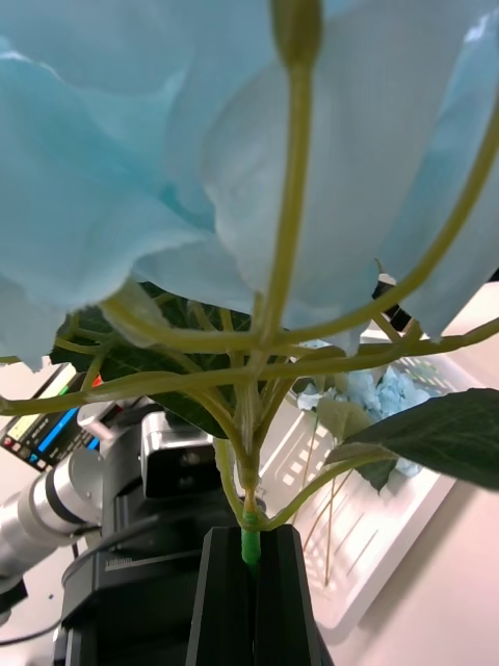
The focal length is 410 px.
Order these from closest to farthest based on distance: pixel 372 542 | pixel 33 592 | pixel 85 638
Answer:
1. pixel 85 638
2. pixel 372 542
3. pixel 33 592

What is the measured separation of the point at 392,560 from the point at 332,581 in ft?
0.41

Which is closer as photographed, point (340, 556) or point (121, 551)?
point (121, 551)

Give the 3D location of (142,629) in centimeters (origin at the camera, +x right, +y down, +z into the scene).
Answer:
(-4.9, 14.1, 19.4)

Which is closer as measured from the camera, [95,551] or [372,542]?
[95,551]

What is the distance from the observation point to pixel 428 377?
0.57 m

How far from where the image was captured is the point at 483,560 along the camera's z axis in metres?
0.40

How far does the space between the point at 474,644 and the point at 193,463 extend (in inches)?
13.89

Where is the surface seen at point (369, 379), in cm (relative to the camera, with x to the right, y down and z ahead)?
(18.0, 6.4, 58.5)

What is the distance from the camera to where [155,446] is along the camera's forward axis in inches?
7.15

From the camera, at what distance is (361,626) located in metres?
0.47

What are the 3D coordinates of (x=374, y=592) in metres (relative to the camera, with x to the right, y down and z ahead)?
(0.146, 0.289, 0.453)

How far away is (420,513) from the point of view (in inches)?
17.92

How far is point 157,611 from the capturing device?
19.2 cm

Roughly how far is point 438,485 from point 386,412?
0.392 ft

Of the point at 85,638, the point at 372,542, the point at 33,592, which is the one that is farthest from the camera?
the point at 33,592

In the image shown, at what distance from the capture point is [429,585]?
1.408ft

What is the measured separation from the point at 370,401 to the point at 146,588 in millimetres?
450

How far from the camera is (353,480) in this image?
641 millimetres

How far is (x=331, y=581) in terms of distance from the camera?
0.54 m

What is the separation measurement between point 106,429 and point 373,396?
38.3 centimetres

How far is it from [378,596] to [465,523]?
13.7cm

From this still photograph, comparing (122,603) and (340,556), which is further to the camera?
(340,556)
